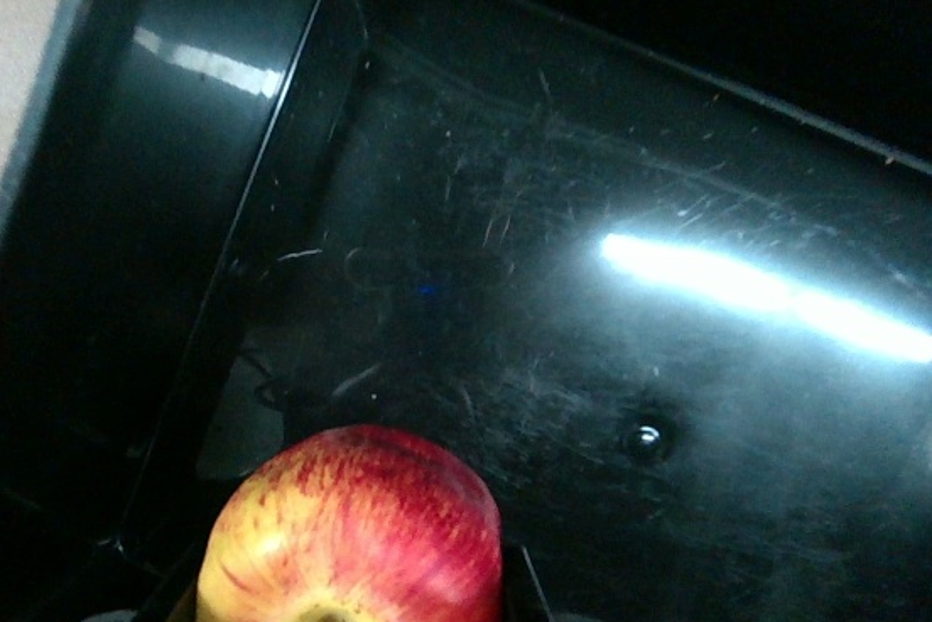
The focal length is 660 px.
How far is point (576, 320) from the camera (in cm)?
20.6
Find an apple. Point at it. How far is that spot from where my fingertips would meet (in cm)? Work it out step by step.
Where the fingertips would meet: pixel (356, 603), depth ≈ 16.4 cm
Apple: pixel (348, 585), depth ≈ 12.6 cm
Forward = object depth − fingertip depth = 12.6 − 16.4 = -3.8 cm
Right of the fingertips ≈ 0.1 cm
Down from the fingertips ≈ -1.8 cm
Total distance = √(forward² + right² + down²) = √((-3.8)² + 0.1² + (-1.8)²) = 4.2 cm
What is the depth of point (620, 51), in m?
0.196
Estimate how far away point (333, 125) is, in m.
0.204
